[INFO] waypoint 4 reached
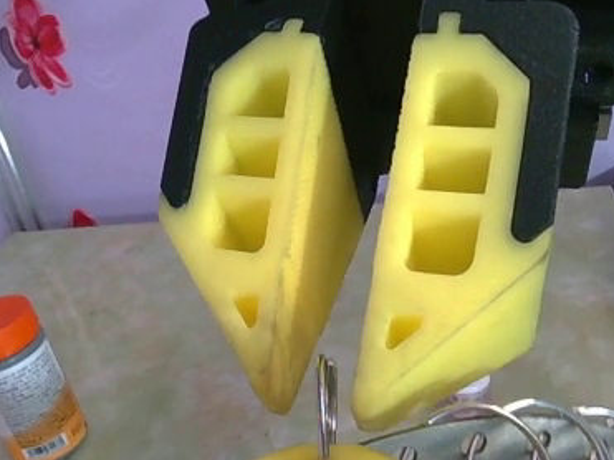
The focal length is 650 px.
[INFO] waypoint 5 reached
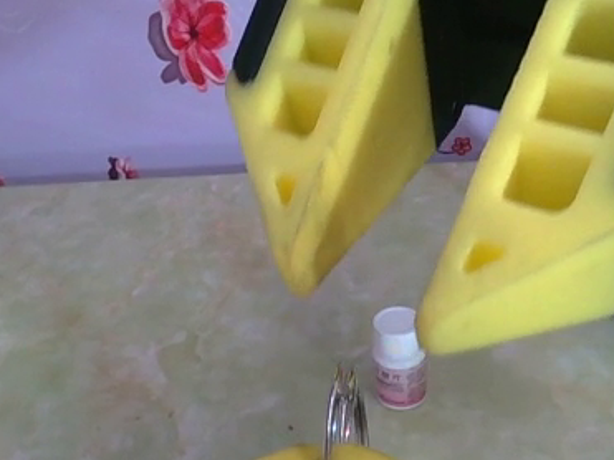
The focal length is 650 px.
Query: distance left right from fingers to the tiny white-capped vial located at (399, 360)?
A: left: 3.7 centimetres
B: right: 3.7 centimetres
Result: B
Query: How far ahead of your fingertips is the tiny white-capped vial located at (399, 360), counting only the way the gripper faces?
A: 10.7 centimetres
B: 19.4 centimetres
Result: B
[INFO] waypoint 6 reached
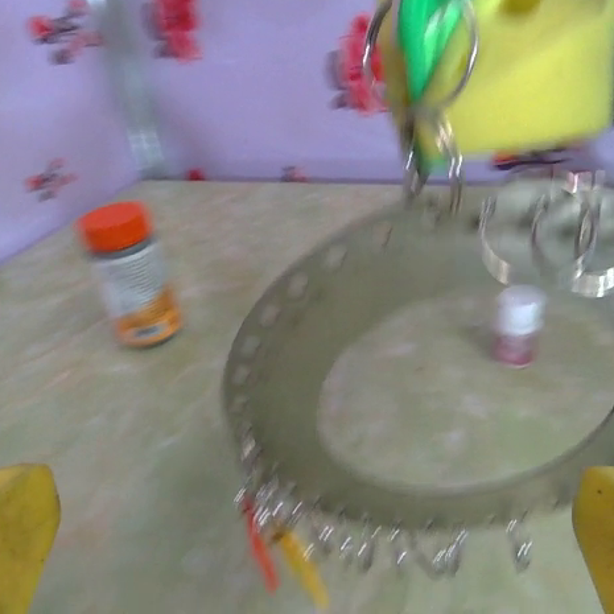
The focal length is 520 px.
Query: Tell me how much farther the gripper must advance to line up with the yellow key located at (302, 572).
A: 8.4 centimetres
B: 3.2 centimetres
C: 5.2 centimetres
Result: A
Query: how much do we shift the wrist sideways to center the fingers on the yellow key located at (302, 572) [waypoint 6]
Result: left: 0.5 centimetres
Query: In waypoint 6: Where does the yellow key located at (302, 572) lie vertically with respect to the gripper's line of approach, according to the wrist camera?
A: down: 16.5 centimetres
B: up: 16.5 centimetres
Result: A
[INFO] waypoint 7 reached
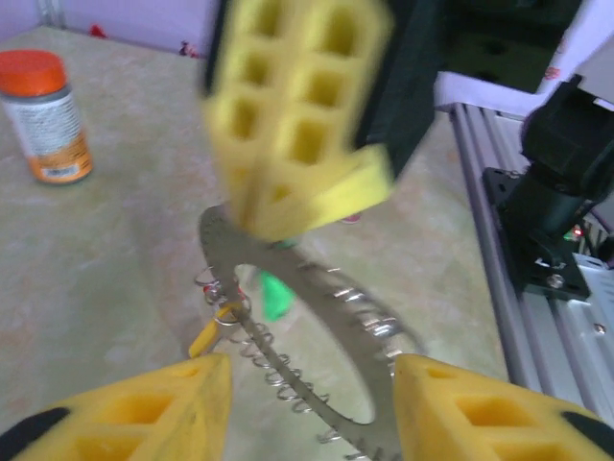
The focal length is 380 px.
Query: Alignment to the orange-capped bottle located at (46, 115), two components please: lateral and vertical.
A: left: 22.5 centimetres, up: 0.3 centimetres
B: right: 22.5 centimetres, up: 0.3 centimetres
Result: A
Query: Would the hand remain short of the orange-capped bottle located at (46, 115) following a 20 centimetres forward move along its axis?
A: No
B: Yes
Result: B
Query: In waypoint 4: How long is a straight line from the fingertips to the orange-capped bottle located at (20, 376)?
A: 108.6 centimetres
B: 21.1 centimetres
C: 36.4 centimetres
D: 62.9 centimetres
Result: C
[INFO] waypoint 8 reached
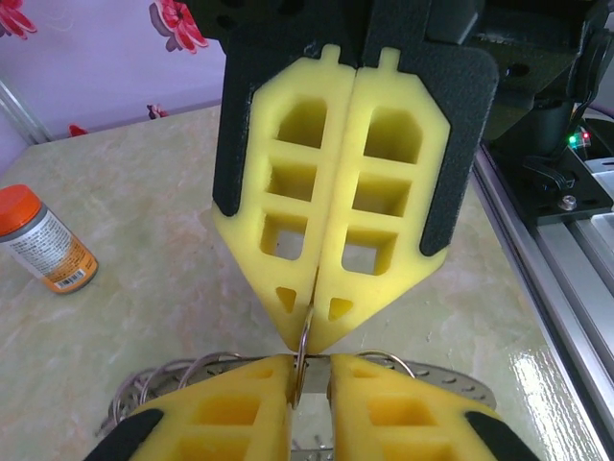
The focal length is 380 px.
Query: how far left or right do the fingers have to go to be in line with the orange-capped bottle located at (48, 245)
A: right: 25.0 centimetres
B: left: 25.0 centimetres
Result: B
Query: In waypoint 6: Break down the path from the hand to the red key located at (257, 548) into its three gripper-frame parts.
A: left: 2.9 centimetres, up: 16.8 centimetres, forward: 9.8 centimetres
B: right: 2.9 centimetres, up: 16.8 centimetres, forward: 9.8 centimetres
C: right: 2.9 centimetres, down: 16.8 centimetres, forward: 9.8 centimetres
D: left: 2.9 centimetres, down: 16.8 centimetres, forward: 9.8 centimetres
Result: D
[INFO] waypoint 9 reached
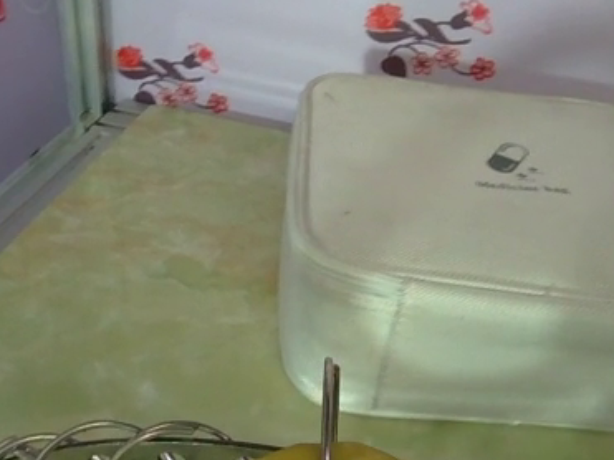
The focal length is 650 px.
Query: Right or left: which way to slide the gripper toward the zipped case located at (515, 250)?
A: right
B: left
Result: A
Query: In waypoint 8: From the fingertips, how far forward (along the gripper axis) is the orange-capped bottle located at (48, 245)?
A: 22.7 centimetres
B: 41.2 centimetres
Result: A
